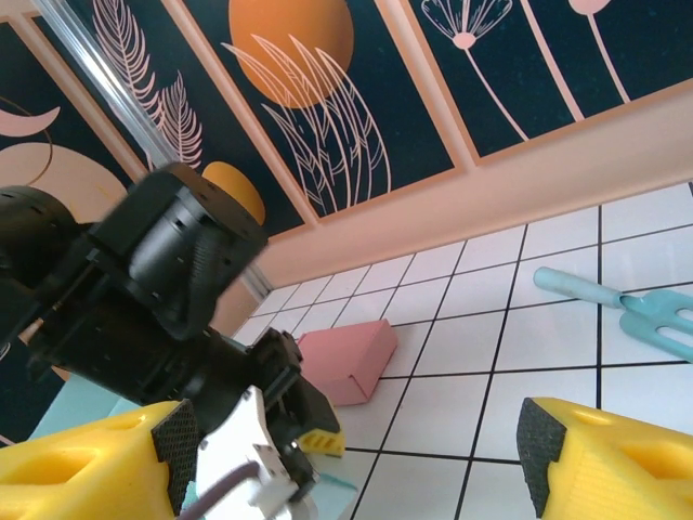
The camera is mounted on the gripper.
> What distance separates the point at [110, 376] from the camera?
0.221 m
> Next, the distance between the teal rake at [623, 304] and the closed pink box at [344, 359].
0.304 m
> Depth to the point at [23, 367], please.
0.695 m
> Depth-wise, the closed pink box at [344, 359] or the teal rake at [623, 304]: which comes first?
the teal rake
